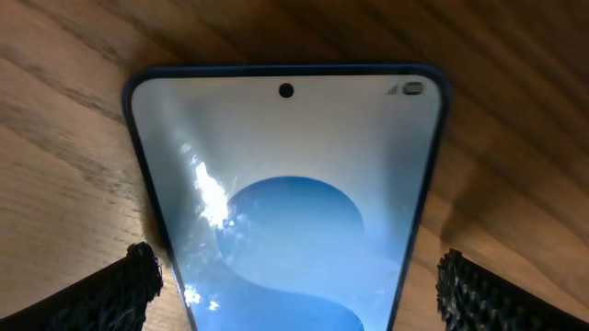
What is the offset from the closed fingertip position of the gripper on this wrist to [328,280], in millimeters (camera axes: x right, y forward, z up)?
(12, 11, -7)

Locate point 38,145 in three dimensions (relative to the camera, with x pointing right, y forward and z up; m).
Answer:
(-0.068, 0.077, 0.005)

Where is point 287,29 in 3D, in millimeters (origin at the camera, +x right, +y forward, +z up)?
(-2, 66, 30)

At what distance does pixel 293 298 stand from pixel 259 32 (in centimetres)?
9.1

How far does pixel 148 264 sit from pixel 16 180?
0.04m

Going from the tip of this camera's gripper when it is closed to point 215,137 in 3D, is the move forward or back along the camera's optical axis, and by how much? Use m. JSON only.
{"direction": "back", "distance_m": 0.017}

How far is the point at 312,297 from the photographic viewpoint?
0.363 ft

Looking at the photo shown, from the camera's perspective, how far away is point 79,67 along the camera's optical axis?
0.07 m

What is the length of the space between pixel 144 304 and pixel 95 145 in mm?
54

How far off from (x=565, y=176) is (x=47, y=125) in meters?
0.14

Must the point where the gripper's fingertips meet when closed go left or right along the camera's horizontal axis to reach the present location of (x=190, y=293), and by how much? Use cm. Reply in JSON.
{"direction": "left", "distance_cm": 3.8}

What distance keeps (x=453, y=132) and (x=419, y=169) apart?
0.044 feet

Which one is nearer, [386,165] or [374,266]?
[386,165]

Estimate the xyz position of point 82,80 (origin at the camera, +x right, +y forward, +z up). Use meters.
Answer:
(-0.051, 0.070, 0.020)

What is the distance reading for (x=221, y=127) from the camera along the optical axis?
7.7cm

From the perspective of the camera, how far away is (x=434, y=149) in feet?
0.27

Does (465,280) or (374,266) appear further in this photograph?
(374,266)

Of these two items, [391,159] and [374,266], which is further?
[374,266]

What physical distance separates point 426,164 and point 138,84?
0.256 feet

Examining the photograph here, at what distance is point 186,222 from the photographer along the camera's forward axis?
9.2 centimetres

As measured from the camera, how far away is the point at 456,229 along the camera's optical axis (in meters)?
0.10

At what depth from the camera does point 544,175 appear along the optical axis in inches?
3.46

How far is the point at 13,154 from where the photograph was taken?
7.8cm

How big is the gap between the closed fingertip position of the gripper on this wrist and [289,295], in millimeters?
20

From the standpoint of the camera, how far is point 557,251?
10.4 cm
